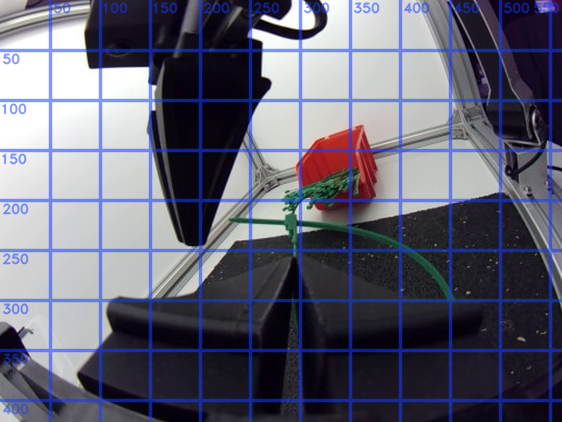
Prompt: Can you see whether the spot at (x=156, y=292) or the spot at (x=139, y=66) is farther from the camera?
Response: spot at (x=156, y=292)

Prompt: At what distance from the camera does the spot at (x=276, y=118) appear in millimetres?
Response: 847

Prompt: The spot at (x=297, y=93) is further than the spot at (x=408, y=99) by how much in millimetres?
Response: 125

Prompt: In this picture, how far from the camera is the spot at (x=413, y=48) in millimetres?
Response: 561

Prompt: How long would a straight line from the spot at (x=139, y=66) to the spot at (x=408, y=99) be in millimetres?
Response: 722

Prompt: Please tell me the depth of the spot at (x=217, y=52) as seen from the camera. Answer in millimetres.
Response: 95

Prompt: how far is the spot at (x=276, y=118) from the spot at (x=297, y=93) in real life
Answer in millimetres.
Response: 118

